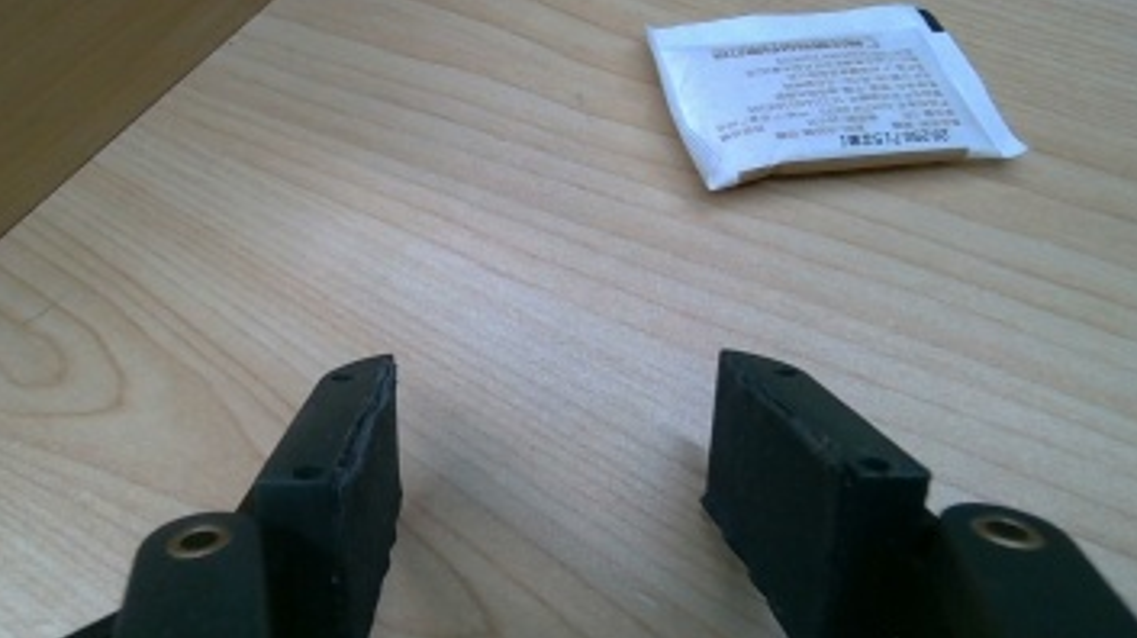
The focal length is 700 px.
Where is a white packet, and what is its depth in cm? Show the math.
Location: (839, 91)
Edge pixels: (672, 109), (973, 76)
Size in the image = √((973 - 672)² + (109 - 76)²) = 303 px
Actual size ≈ 6.3 cm
Distance = focal length × actual size / size in the image = 700 × 6.3 / 303 = 14.6 cm
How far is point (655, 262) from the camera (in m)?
0.13
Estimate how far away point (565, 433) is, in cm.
11.5
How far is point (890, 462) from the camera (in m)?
0.06
